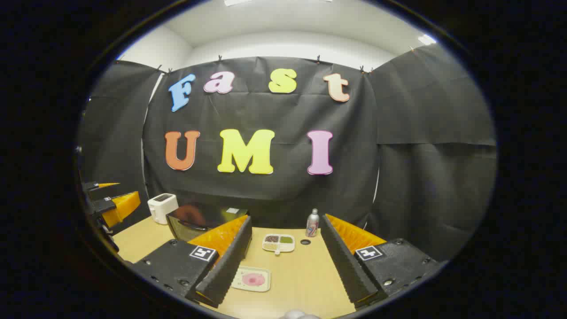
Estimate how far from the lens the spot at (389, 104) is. about 29.5 in
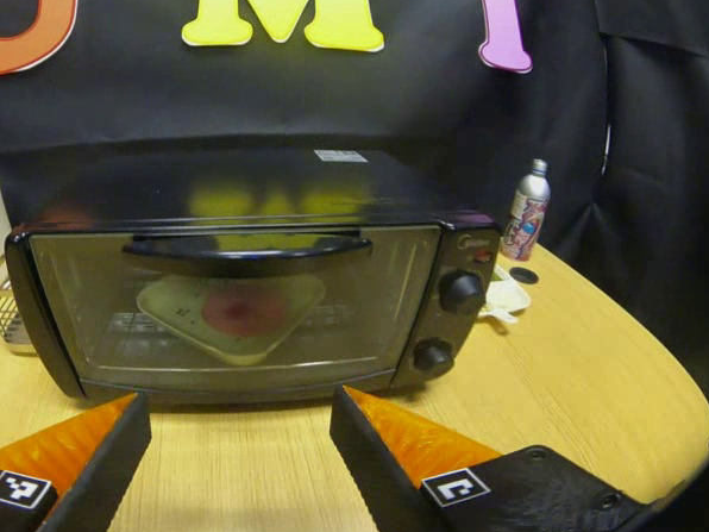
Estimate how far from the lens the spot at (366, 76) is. about 22.0 in
